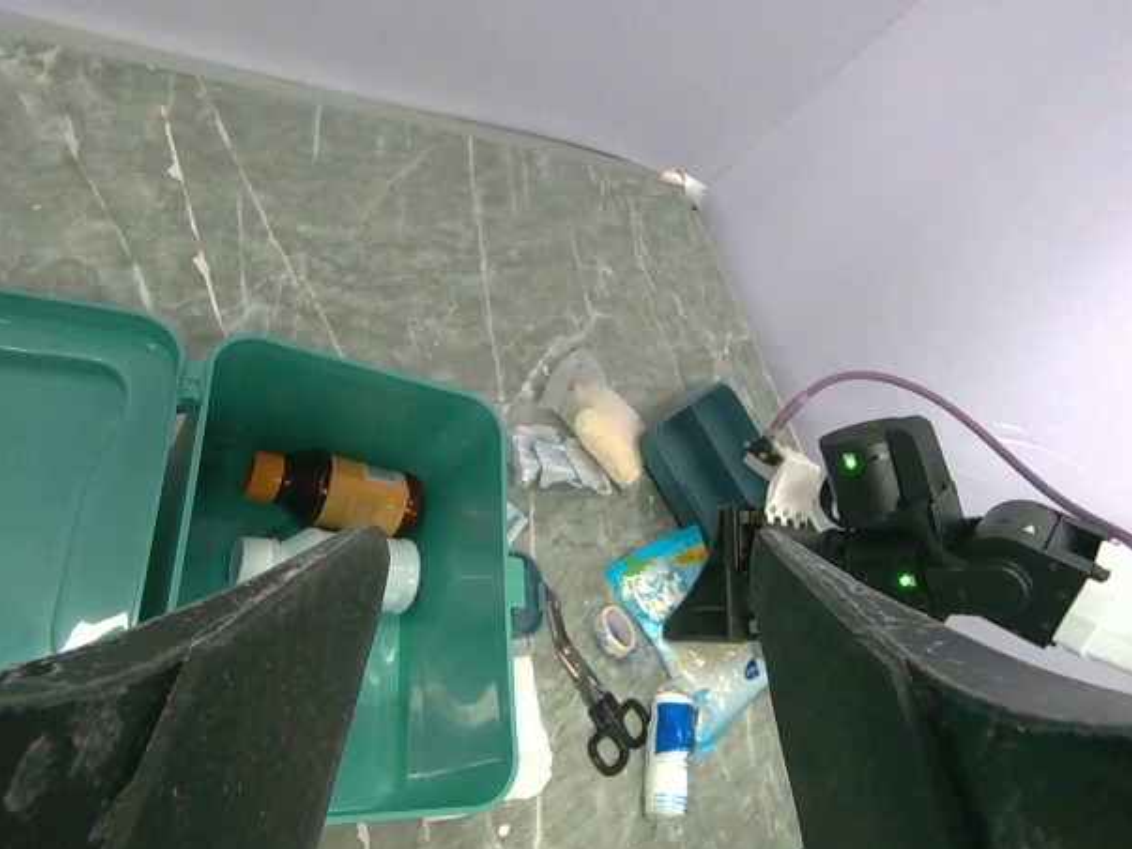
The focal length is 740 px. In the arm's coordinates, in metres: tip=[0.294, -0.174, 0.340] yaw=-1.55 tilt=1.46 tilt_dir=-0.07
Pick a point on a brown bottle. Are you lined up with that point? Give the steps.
Brown bottle: at (327, 489)
Where the gripper would land if lowered vertically: (201, 761)
Gap right in the image ~ 0.019 m
Gap up in the image ~ 0.144 m
Image right, in the arm's axes = (cos(yaw), sin(yaw)) = (cos(-1.55), sin(-1.55)) = (0.021, -1.000)
Image up, in the arm's axes = (-sin(yaw), cos(yaw)) = (1.000, 0.021)
Move = gap right * image right + gap up * image up = 0.019 * (0.021, -1.000) + 0.144 * (1.000, 0.021) = (0.144, -0.016) m
New position = tip + move = (0.294, -0.174) + (0.144, -0.016) = (0.438, -0.190) m
Length of the move = sqrt(0.144**2 + (-0.016)**2) = 0.145 m
Lined up (within 0.02 m)? 0.145 >= 0.02, so no
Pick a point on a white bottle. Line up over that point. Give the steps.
White bottle: at (252, 555)
Where the gripper would land if lowered vertically: (201, 761)
Gap right in the image ~ -0.010 m (measured parallel to the ground, though from here the point appears right of the landing spot)
Gap up in the image ~ 0.097 m
Image right, in the arm's axes = (cos(yaw), sin(yaw)) = (cos(-1.55), sin(-1.55)) = (0.021, -1.000)
Image up, in the arm's axes = (-sin(yaw), cos(yaw)) = (1.000, 0.021)
Move = gap right * image right + gap up * image up = -0.010 * (0.021, -1.000) + 0.097 * (1.000, 0.021) = (0.097, 0.012) m
New position = tip + move = (0.294, -0.174) + (0.097, 0.012) = (0.391, -0.162) m
Length of the move = sqrt(0.097**2 + 0.012**2) = 0.098 m
Lined up before the move (within 0.02 m)? 0.098 >= 0.02, so no
